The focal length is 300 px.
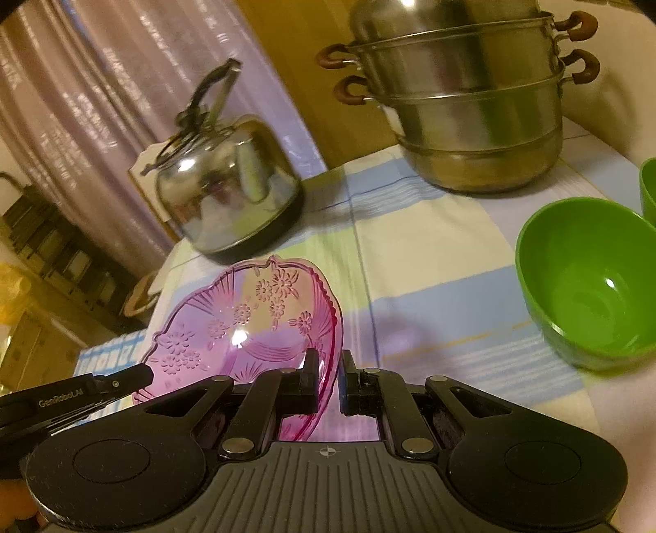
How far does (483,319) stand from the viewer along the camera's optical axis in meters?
0.254

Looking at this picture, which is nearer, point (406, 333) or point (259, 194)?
point (406, 333)

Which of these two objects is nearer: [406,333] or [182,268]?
[406,333]

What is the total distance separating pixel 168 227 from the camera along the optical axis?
5.054ft

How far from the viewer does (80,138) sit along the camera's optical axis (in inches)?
45.50

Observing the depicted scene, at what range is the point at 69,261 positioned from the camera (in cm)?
155.8

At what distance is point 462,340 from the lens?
0.825ft

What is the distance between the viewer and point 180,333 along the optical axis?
0.208 metres

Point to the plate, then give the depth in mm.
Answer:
[245,328], 214 mm

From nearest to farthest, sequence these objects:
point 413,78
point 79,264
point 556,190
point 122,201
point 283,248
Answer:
point 413,78 < point 556,190 < point 283,248 < point 122,201 < point 79,264

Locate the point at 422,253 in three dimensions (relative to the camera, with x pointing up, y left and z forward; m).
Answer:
(0.035, -0.110, 0.338)

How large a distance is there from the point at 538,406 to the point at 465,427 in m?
0.191

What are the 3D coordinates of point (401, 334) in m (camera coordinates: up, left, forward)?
(-0.048, -0.072, 0.284)

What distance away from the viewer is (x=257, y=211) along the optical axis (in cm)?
43.1

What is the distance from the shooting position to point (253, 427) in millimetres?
63

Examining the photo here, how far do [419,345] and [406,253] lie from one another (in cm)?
12.2

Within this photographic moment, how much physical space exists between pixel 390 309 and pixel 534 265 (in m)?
0.150

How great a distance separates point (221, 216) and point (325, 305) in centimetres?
32.3
